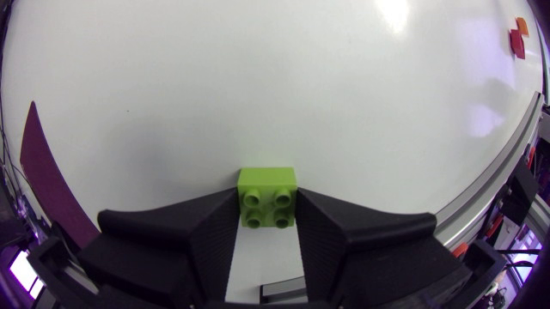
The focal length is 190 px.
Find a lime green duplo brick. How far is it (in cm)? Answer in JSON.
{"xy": [267, 197], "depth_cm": 9.9}
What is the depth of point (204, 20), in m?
0.088
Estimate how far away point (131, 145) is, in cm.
11.3
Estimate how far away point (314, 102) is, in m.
0.103
